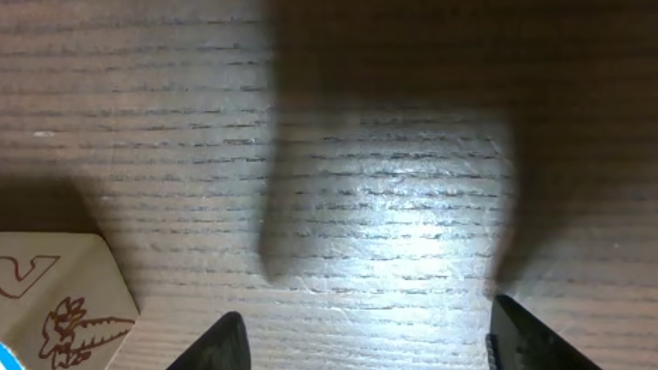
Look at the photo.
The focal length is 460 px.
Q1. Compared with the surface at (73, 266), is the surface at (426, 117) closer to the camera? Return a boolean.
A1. true

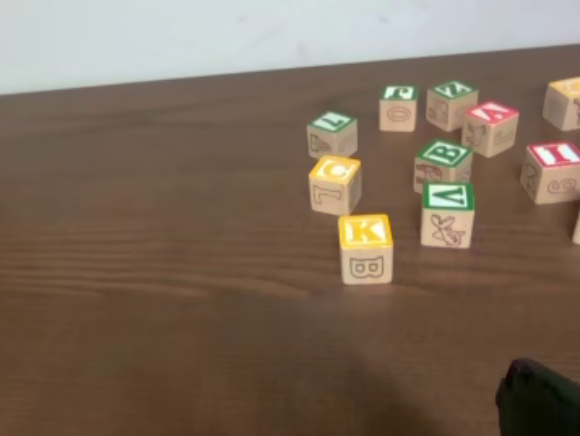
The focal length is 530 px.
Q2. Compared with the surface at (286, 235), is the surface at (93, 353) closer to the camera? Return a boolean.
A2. true

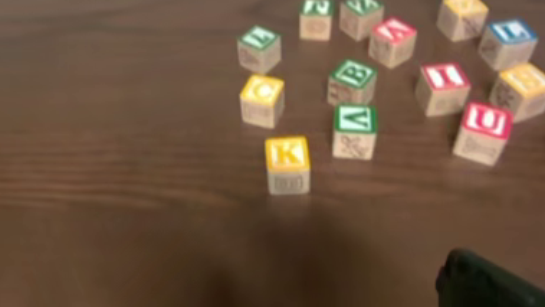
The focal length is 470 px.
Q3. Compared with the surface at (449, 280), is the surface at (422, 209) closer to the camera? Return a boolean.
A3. false

